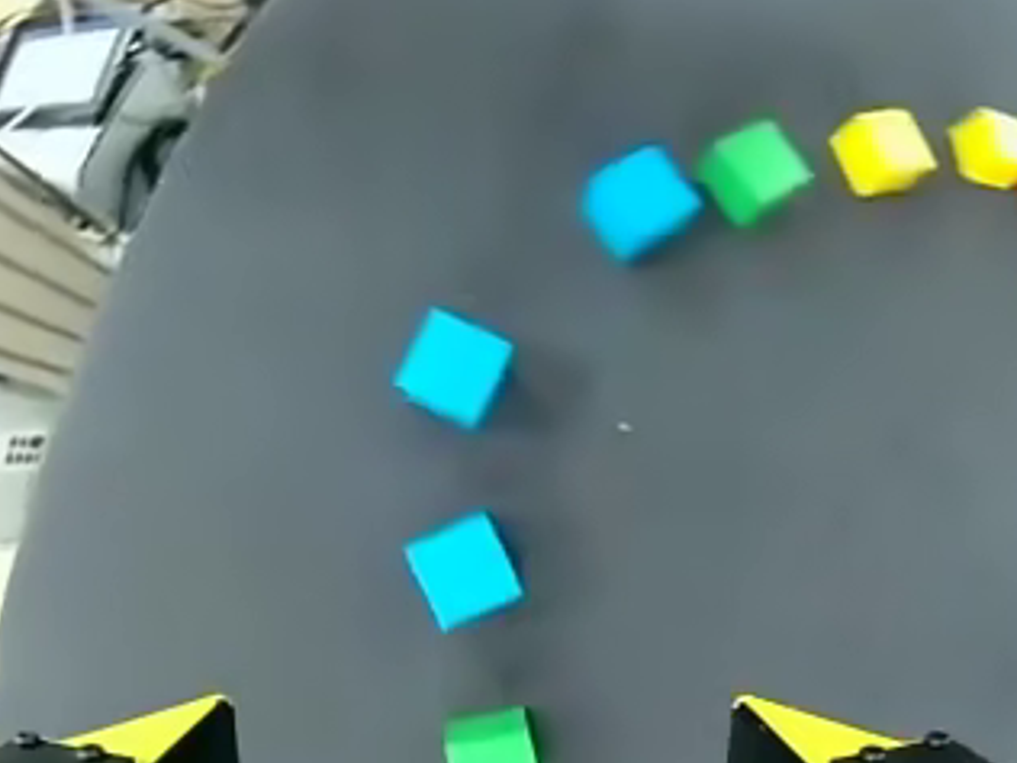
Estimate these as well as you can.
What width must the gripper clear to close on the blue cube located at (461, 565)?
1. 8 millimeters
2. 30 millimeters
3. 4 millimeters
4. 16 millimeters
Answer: 2.
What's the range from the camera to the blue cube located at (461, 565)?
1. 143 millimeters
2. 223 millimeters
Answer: 2.
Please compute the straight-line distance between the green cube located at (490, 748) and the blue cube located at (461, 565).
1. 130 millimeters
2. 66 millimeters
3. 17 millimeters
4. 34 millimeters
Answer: 2.
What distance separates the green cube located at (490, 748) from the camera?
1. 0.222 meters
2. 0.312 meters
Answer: 1.
